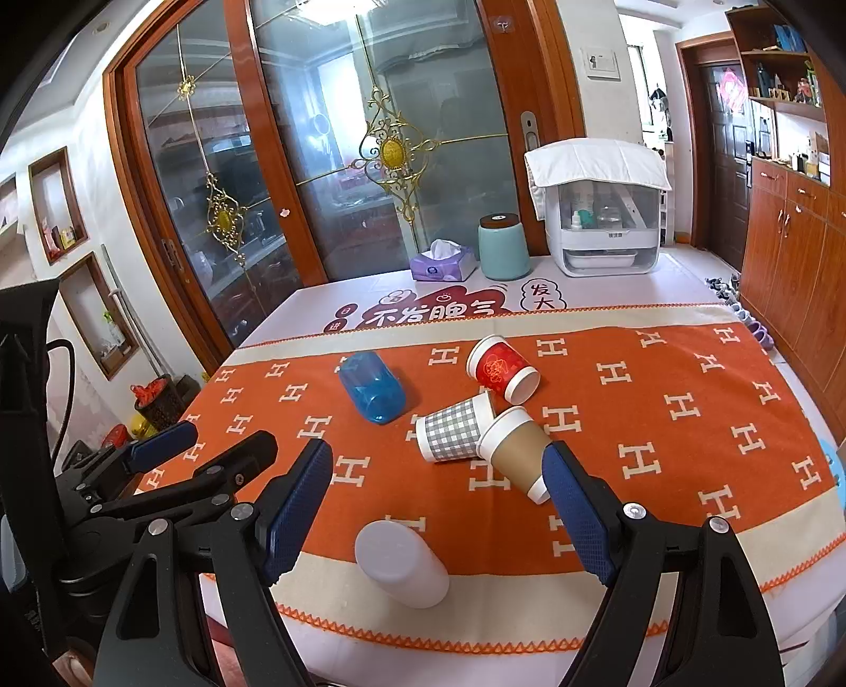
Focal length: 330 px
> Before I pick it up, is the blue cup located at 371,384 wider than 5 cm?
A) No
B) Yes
B
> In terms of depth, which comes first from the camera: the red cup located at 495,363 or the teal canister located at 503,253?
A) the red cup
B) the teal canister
A
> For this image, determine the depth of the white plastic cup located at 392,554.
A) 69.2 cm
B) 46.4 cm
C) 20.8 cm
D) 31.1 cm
C
